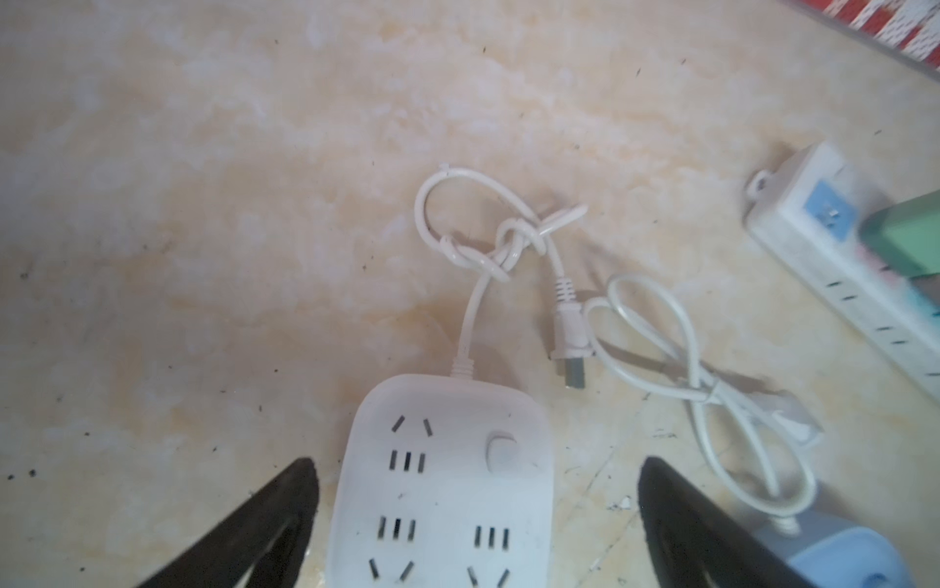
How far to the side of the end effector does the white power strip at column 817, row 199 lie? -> Right by 23.5 cm.
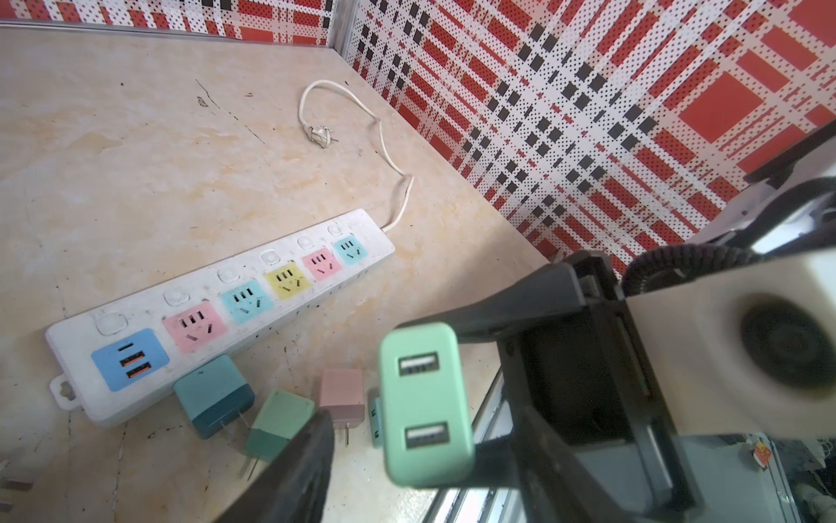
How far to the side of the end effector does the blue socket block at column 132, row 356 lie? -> Left by 21.6 cm.
